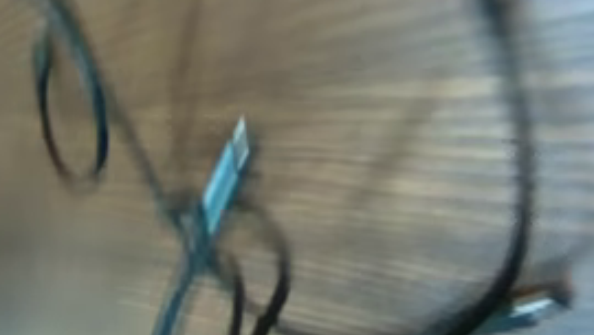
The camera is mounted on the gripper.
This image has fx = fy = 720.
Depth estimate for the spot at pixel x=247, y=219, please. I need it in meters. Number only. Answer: 0.329
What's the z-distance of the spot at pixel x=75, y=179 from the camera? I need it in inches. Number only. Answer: 15.5
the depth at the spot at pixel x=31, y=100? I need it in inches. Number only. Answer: 16.0
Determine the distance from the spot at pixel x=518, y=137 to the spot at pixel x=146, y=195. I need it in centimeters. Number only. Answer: 18.4
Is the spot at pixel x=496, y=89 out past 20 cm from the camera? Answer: yep
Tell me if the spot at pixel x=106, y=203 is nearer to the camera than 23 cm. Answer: nope
